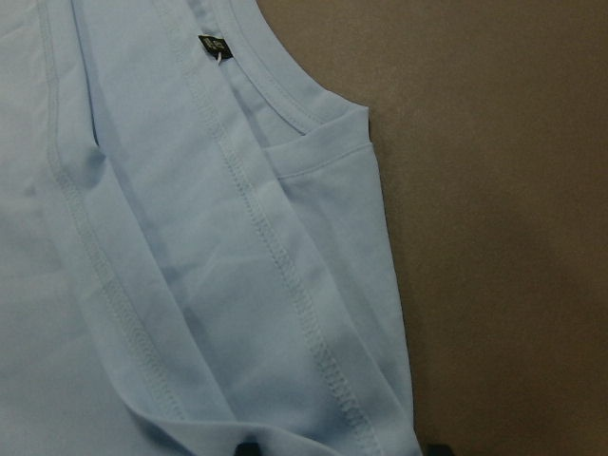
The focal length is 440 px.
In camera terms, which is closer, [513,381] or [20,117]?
[513,381]

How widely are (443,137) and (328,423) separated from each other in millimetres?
130

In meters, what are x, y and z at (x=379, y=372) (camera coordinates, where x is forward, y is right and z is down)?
(0.170, 0.029, 0.057)

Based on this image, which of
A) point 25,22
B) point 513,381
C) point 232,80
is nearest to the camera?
point 513,381

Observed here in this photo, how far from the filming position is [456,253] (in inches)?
7.07

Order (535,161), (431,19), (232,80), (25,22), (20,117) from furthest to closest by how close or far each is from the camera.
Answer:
(25,22) > (20,117) > (232,80) > (431,19) > (535,161)

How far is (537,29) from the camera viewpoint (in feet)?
0.653

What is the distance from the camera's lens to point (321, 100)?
0.219 metres

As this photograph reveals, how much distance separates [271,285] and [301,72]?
112mm

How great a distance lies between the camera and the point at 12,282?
8.57 inches

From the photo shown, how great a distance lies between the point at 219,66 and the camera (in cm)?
24.2

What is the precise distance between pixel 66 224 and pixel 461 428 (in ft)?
0.669

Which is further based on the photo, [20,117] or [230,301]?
[20,117]

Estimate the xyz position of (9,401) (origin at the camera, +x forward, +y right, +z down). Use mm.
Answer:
(196, -133, 79)

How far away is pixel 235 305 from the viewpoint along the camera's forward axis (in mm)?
193

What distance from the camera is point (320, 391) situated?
172 millimetres

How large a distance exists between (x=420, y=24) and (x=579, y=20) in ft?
0.230

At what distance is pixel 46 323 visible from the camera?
207 mm

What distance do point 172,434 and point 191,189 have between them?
110 millimetres

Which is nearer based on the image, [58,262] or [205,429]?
[205,429]

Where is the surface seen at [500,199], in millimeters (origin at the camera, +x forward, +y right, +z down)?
(183, 81, -11)

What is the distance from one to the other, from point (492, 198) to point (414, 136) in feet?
0.143

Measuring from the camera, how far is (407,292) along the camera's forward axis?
17.9 cm
